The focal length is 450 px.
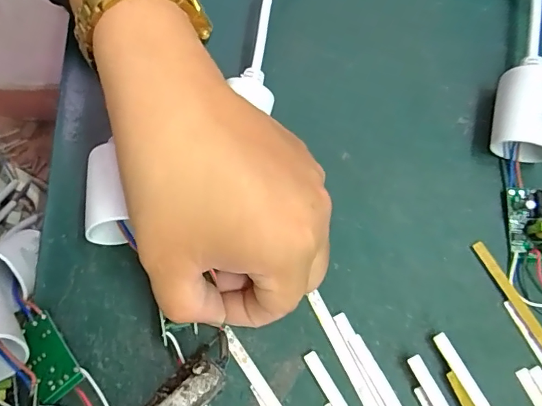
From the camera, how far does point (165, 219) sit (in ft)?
0.524

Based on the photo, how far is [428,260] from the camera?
0.747ft

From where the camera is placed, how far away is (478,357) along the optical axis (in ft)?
0.708

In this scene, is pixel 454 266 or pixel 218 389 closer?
pixel 218 389

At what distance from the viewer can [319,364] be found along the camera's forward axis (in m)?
0.209

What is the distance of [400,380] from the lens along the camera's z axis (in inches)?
8.26

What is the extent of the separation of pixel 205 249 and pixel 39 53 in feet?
3.031

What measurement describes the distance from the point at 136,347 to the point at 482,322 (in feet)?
0.539

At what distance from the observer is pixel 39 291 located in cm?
21.4

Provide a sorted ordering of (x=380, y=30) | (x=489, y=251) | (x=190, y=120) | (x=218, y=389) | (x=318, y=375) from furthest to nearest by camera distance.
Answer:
1. (x=380, y=30)
2. (x=489, y=251)
3. (x=318, y=375)
4. (x=218, y=389)
5. (x=190, y=120)

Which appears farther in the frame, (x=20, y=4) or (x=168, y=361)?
(x=20, y=4)

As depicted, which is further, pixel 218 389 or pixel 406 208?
pixel 406 208

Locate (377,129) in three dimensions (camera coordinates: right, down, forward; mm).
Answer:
(57, -40, 249)

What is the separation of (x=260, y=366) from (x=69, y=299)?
97 mm

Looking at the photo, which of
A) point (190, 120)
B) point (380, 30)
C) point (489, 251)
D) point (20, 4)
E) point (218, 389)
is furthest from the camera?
point (20, 4)

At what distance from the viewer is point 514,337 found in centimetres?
21.8

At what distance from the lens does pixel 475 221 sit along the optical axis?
234mm

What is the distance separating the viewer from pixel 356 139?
24.7cm

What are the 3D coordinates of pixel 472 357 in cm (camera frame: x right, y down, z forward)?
(9.3, 7.2, 21.5)

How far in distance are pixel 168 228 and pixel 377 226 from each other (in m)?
0.114

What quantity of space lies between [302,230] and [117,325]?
11.1 centimetres

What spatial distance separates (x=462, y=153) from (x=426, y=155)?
0.77 inches

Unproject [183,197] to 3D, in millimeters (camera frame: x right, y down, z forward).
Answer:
(-30, -2, 154)
